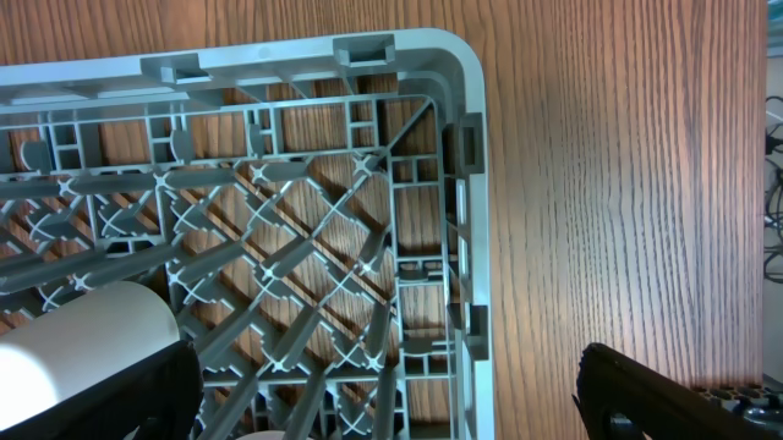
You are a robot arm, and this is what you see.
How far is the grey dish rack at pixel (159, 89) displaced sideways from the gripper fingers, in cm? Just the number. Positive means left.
+13.4
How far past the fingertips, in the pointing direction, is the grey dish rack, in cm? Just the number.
16.6
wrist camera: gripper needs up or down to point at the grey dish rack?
up
